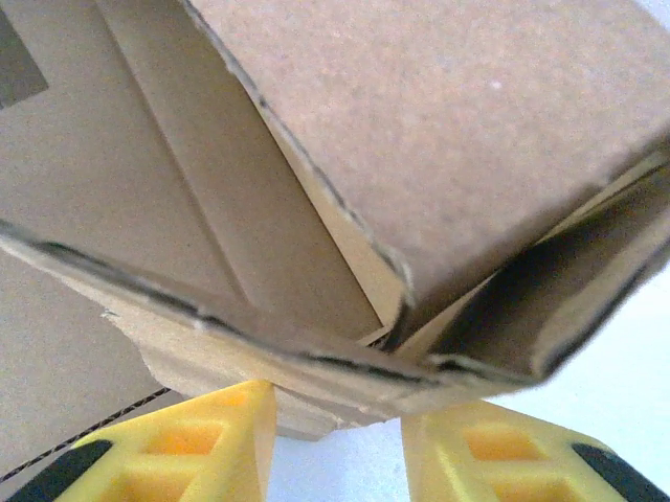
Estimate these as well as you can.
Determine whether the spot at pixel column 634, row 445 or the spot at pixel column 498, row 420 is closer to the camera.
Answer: The spot at pixel column 498, row 420 is closer to the camera.
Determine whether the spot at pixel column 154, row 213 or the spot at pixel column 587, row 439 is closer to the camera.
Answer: The spot at pixel column 587, row 439 is closer to the camera.
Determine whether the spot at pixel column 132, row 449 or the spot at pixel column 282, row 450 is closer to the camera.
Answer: The spot at pixel column 132, row 449 is closer to the camera.
